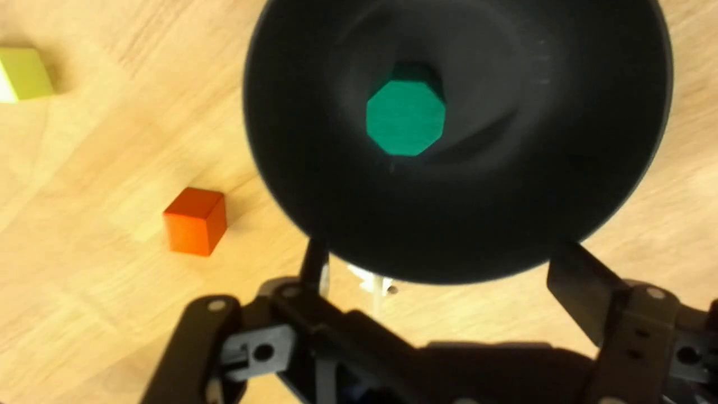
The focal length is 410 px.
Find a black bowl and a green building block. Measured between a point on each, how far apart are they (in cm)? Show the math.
Black bowl: at (452, 215), depth ≈ 24.2 cm
Green building block: at (26, 85), depth ≈ 23.6 cm
Difference across the image ≈ 25.7 cm
Depth difference = 24.2 - 23.6 = 0.6 cm
Total distance = sqrt(difference across the image^2 + depth difference^2) = sqrt(25.7^2 + 0.6^2) = 25.7 cm
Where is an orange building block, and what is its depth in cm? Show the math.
Pixel: (195, 215)
Edges: (189, 253), (200, 189)
Size in pixels = sqrt((200 - 189)^2 + (253 - 189)^2) = 65 px
Actual size ≈ 4.3 cm
Distance = focal length * actual size / size in pixels = 410 * 4.3 / 65 = 27.1 cm
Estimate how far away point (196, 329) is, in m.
0.098
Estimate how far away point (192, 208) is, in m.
0.267
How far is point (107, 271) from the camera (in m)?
0.345
